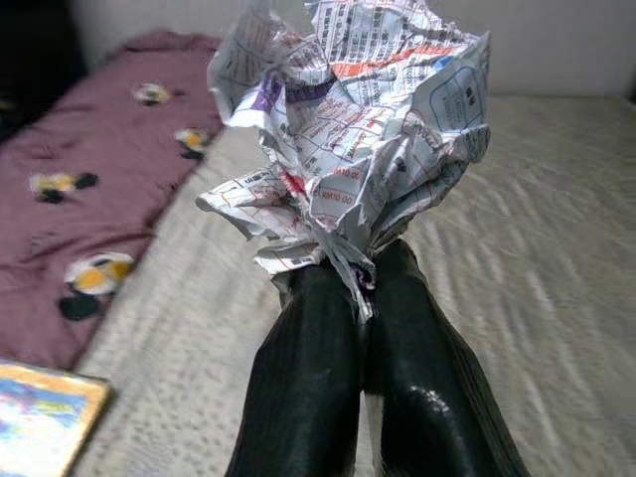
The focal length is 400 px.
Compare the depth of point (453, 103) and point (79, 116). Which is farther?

Point (79, 116).

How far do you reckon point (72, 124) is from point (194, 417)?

Approximately 84.9 cm.

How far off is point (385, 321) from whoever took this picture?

Approximately 6.6 cm.

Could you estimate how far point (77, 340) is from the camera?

Approximately 52.9 cm.

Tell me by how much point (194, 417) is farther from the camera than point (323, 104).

Approximately 35.1 cm.

